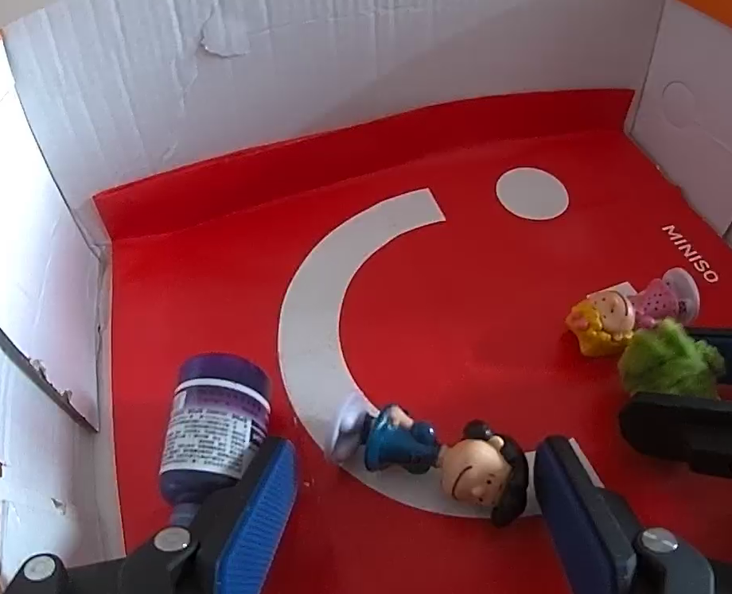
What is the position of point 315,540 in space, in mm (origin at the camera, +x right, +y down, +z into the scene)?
(-14, 63, 116)

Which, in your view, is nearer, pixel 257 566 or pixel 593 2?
pixel 257 566

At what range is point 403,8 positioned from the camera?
0.525 ft

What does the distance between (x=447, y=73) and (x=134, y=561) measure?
0.194 m

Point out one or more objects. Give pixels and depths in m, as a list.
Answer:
- purple bottle (216, 428): 0.112 m
- white cardboard box (332, 33): 0.161 m
- blue dress (429, 453): 0.116 m

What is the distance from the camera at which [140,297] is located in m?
0.173

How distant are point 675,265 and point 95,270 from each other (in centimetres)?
23.9

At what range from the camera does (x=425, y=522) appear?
4.61 inches

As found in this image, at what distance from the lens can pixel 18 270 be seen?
0.118 meters

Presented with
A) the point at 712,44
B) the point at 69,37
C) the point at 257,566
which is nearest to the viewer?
the point at 257,566

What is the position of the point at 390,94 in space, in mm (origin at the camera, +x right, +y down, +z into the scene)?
(8, -82, 185)

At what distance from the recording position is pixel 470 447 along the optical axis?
0.110m

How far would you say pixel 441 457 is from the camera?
115mm

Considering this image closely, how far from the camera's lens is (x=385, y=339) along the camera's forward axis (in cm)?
15.6

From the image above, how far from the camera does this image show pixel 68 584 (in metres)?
0.065

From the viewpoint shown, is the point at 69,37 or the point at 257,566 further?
the point at 69,37

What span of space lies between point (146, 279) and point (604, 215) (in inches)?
7.50

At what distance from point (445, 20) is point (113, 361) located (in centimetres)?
17.7
